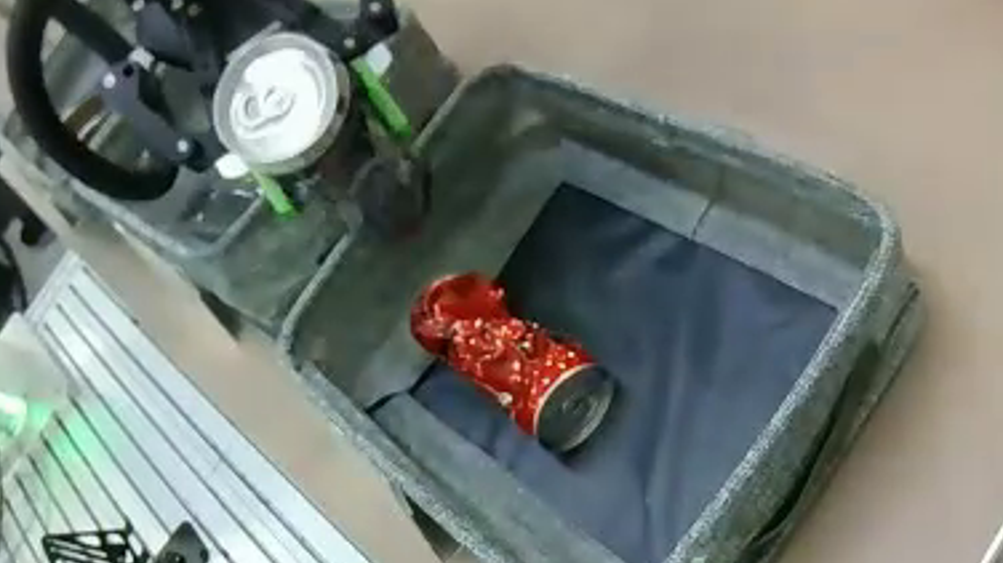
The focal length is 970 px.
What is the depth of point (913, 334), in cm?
41.4
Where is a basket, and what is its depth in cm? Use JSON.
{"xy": [817, 236], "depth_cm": 44.0}
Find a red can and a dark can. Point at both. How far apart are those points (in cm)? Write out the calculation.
Red can: at (510, 358), depth ~ 49.7 cm
Dark can: at (286, 94), depth ~ 37.4 cm
Gap in the image plane ~ 14.7 cm
Depth gap = 49.7 - 37.4 = 12.3 cm
Straight-line distance = sqrt(gap in the image plane**2 + depth gap**2) = sqrt(14.7**2 + 12.3**2) = 19.2 cm
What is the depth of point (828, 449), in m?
0.399
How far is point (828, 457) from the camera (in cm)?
40.3
